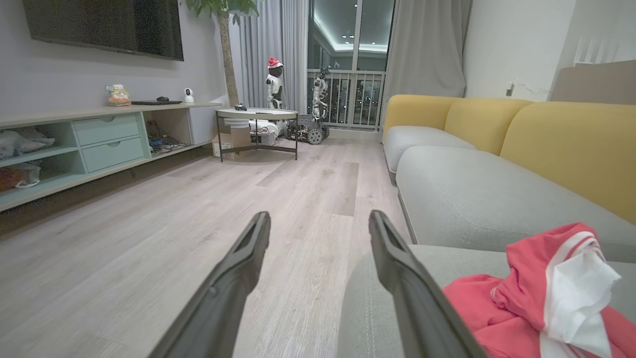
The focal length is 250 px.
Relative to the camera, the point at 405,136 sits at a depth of 76 in.
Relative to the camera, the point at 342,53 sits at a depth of 145 in.
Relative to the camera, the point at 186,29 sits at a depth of 93 in.
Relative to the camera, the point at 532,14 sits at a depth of 70 in.
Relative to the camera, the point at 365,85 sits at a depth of 145 in.
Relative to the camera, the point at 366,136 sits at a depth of 146 in.
